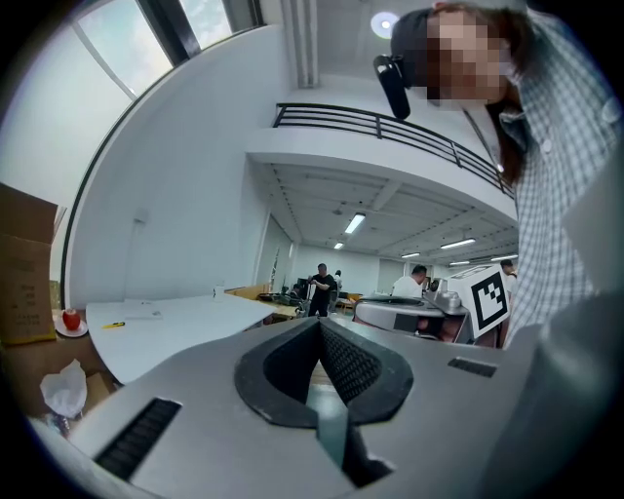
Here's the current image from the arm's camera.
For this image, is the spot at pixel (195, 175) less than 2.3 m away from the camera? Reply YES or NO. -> YES
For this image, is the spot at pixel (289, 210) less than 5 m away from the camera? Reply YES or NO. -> YES
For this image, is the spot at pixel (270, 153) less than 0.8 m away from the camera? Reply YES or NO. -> NO
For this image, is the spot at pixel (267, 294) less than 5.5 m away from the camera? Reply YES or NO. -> YES
